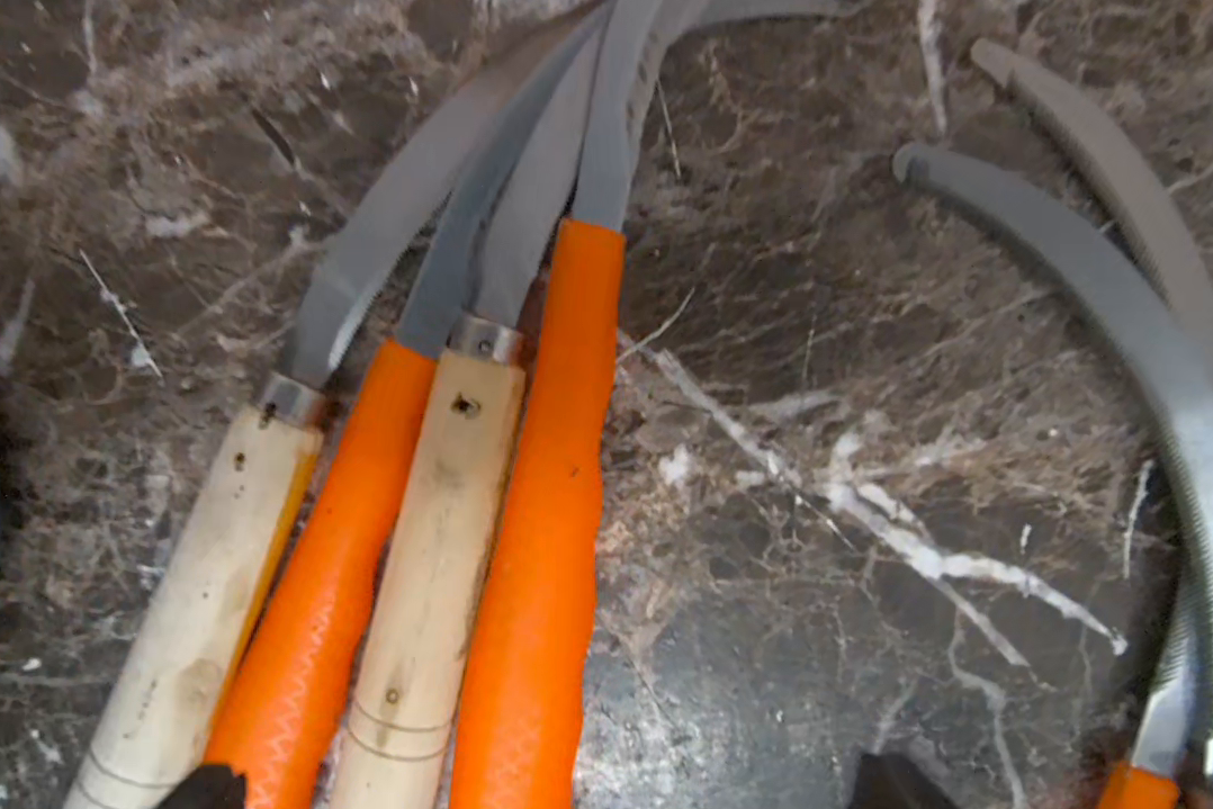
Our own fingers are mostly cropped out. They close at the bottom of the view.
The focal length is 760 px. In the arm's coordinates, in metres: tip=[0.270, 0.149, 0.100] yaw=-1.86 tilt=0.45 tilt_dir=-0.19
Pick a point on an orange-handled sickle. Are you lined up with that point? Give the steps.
Orange-handled sickle: at (521, 703)
Spot straight below the gripper: (571, 600)
Offset right in the picture: about -0.011 m
Offset up in the picture: about -0.021 m
Picture right, in the arm's axes = (cos(yaw), sin(yaw)) = (cos(-1.86), sin(-1.86)) = (-0.285, -0.958)
Picture up, in the arm's axes = (-sin(yaw), cos(yaw)) = (0.958, -0.285)
Move = offset right * picture right + offset up * picture up = -0.011 * (-0.285, -0.958) + (-0.021) * (0.958, -0.285) = (-0.017, 0.017) m
Goal = tip + move = (0.270, 0.149) + (-0.017, 0.017) = (0.253, 0.166) m
Length of the move = sqrt((-0.017)^2 + 0.017^2) = 0.024 m
Lined up (within 0.02 m)? 0.024 >= 0.02, so no
